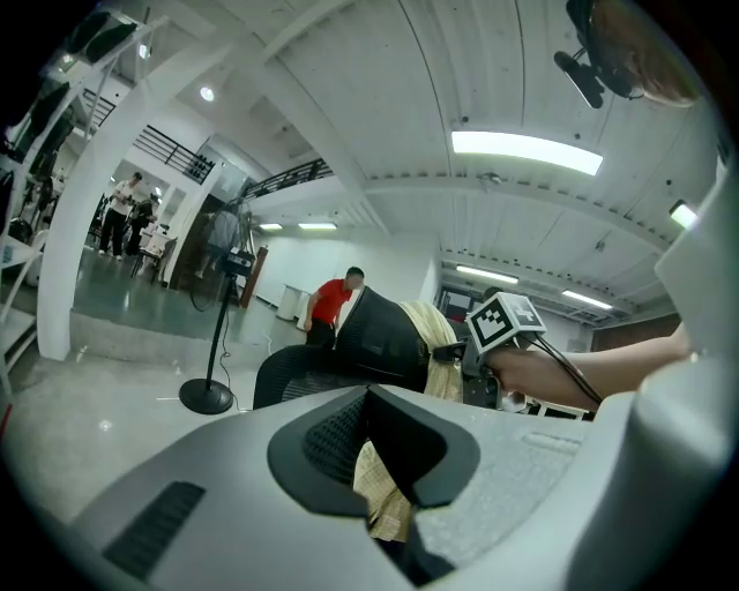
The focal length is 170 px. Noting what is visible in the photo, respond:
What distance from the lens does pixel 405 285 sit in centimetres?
308.9

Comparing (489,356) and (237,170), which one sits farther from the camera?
(237,170)

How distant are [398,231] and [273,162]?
17.703ft

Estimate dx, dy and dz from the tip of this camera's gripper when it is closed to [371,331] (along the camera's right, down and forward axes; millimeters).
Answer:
(-6, 3, 174)

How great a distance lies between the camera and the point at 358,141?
1688mm

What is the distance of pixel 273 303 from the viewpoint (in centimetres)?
443.8

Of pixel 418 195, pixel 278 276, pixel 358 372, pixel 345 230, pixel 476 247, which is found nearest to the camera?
pixel 358 372

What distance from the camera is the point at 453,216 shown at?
2.479 metres

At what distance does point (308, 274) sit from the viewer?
408.1 centimetres

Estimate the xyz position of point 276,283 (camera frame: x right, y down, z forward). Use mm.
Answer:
(-2614, -397, 4524)

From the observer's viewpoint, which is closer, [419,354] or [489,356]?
[489,356]

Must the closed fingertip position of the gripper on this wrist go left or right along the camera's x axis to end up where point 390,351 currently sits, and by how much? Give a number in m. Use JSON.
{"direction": "right", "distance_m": 0.029}

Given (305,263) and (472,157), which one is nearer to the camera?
(472,157)

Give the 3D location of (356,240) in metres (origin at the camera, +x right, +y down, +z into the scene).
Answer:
(-0.309, -1.265, 3.752)

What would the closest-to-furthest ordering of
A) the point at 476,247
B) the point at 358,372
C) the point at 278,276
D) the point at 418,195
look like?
the point at 358,372 → the point at 418,195 → the point at 476,247 → the point at 278,276

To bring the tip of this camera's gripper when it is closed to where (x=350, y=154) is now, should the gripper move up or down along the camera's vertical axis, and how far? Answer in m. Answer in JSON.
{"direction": "up", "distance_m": 1.954}

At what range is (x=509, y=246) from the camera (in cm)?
252.0

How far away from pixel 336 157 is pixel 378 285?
2.205 meters

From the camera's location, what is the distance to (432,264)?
3248 mm

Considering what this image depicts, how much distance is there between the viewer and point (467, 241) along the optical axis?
2988 millimetres

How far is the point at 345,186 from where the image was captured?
2.275 m

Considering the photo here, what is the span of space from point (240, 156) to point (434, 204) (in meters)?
6.987

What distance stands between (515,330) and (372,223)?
374.8 centimetres

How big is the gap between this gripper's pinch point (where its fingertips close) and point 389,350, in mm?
197

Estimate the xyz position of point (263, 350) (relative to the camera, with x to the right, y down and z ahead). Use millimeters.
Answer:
(-1277, 636, 1862)

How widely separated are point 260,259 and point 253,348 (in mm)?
2104

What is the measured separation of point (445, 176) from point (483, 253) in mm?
1985
